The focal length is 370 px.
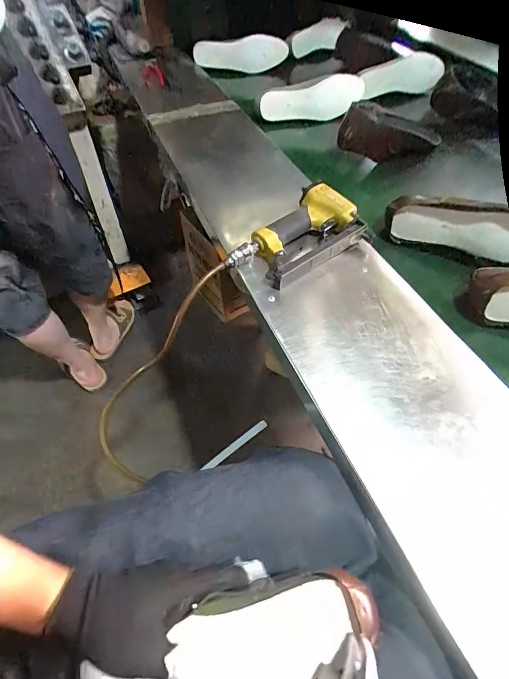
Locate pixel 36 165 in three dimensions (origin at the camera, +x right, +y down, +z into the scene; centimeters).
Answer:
(-39.9, -31.9, 68.0)

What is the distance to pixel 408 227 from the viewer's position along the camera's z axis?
0.624 meters

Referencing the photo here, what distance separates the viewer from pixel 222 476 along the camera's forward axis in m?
0.420

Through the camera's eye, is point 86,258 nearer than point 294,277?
No

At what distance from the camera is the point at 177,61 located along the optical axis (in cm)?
112.9

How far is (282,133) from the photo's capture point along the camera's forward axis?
95.2cm

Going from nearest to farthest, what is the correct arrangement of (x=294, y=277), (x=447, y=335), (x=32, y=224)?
(x=447, y=335) → (x=294, y=277) → (x=32, y=224)

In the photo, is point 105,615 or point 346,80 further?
point 346,80

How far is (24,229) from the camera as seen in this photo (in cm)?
77.8

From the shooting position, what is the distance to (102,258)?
3.153 feet

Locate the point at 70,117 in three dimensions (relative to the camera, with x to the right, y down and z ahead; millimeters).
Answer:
(-547, -659, 1105)

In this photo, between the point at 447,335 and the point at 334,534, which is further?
the point at 447,335

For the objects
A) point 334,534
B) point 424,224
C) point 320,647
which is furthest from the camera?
point 424,224

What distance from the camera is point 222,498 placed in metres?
0.395

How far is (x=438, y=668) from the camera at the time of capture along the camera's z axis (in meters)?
0.309

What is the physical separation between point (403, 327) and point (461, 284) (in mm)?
186

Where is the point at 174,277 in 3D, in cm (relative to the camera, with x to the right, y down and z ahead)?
(-31.7, -24.3, 147.0)

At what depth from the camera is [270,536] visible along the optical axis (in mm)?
376

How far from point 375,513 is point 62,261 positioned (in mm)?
852

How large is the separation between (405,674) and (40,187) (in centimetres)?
89.0

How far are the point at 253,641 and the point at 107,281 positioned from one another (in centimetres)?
92.8

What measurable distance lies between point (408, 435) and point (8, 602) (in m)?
0.394

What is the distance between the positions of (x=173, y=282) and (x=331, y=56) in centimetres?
100.7
